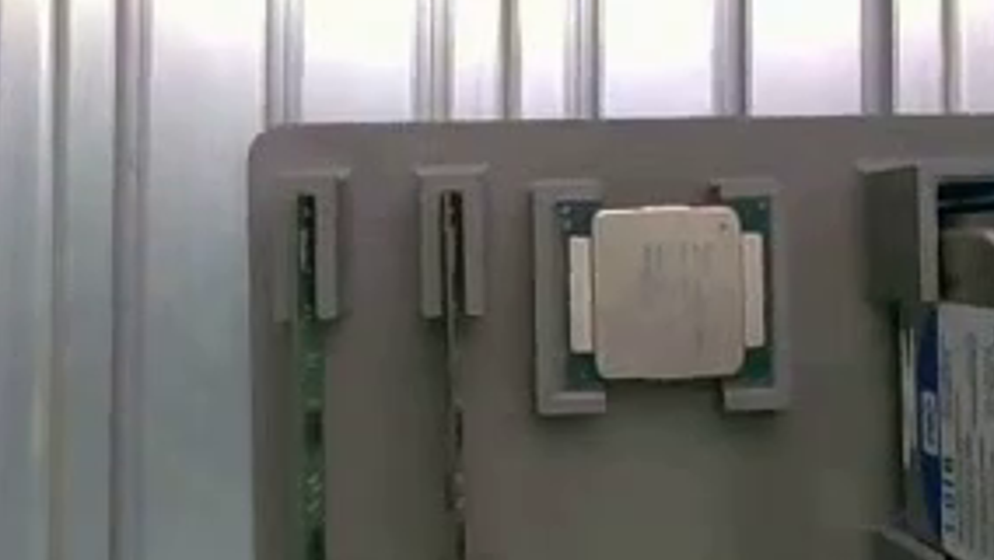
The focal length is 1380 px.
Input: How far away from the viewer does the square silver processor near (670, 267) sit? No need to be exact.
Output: 34 cm.
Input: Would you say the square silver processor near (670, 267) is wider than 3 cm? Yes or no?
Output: Yes.
